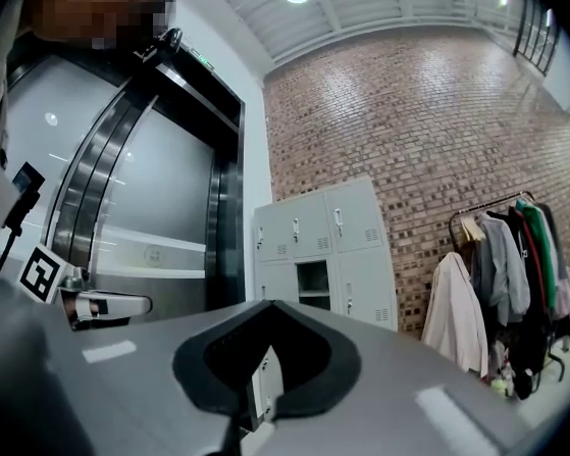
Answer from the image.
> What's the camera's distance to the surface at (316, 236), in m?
0.877 meters.
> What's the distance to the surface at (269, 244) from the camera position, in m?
1.045 meters.
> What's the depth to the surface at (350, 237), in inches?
30.6 inches.
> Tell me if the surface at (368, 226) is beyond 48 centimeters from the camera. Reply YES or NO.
YES.
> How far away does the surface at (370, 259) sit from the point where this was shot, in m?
0.709 meters.
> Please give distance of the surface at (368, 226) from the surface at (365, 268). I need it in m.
0.210 meters.
